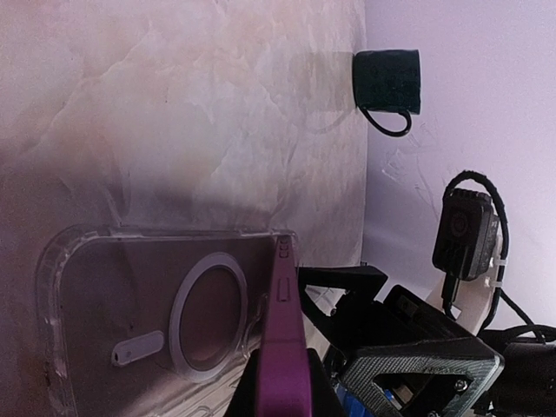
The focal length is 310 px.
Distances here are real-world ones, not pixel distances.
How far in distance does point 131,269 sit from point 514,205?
25.31 inches

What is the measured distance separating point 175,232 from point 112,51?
6.1 cm

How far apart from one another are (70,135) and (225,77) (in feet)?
0.24

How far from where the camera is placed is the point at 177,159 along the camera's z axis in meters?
0.10

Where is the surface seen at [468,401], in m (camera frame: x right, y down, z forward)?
(0.091, 0.092, 0.107)

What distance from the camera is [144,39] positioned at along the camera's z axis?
0.07m

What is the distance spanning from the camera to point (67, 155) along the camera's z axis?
6.0 cm

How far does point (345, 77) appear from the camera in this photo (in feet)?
1.05

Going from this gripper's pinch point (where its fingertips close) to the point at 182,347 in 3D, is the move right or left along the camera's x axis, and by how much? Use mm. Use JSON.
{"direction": "left", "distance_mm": 38}

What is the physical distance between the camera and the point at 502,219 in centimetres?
15.9

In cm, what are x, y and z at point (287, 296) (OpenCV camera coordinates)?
(0.3, 2.9, 9.8)

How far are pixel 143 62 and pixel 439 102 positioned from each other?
569 mm

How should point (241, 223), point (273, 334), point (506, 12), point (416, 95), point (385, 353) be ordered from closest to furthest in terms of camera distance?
point (273, 334) → point (385, 353) → point (241, 223) → point (416, 95) → point (506, 12)

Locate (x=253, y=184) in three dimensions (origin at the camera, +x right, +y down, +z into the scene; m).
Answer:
(-0.012, -0.012, 0.148)

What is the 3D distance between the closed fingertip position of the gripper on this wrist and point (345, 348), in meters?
0.11

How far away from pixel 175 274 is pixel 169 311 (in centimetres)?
1.3

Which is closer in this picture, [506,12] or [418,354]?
[418,354]

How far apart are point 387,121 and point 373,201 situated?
0.530ft

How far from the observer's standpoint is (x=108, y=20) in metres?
0.06

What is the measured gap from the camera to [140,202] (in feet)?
0.28

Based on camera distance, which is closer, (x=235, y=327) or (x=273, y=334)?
(x=273, y=334)

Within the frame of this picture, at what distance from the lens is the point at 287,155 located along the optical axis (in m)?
0.18

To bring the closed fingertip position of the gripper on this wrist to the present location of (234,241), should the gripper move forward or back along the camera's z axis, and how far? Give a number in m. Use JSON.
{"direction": "forward", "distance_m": 0.043}

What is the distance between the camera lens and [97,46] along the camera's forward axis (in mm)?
61

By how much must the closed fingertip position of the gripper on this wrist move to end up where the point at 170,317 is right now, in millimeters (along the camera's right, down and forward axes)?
(-39, -13, 5)

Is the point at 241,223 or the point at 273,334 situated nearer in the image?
the point at 273,334

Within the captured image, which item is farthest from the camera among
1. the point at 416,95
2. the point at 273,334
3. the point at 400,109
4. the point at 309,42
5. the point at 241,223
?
the point at 400,109
